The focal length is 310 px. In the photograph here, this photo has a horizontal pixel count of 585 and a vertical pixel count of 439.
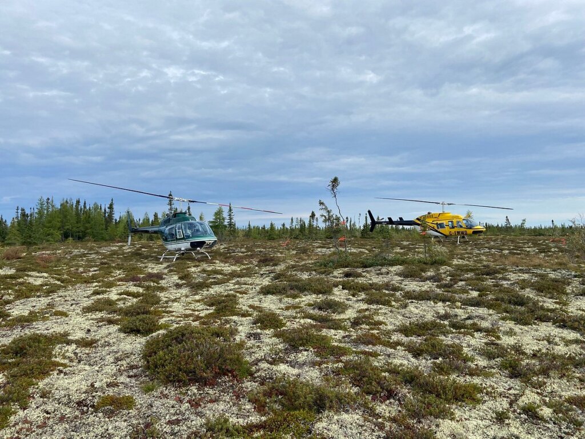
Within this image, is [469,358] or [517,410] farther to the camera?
[469,358]

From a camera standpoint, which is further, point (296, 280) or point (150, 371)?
point (296, 280)

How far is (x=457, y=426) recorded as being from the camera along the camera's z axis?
5438 mm

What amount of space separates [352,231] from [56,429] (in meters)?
60.8

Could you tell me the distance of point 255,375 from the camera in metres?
7.23

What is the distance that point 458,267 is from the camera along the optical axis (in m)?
21.0

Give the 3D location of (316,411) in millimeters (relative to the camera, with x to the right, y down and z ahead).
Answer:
(468, 3694, 5895)

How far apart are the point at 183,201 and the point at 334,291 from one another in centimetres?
1765

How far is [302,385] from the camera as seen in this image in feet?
21.6

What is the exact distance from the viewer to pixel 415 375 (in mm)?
6934

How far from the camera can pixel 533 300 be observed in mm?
12484

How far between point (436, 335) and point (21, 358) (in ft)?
38.5

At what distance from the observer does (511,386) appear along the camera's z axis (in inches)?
263

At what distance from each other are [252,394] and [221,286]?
38.8 feet

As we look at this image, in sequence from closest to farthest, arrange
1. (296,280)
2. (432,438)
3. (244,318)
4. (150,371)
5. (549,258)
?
(432,438)
(150,371)
(244,318)
(296,280)
(549,258)

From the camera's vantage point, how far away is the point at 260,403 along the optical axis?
6.14m

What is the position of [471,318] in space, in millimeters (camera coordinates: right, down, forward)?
(6471, 3592, 11086)

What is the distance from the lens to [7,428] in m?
5.48

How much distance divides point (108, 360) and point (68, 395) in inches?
61.3

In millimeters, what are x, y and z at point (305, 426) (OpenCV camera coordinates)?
(230, 3703, 5469)

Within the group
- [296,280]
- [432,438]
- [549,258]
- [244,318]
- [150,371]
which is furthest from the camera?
[549,258]

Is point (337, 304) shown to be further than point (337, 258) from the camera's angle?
No

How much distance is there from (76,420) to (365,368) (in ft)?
19.7
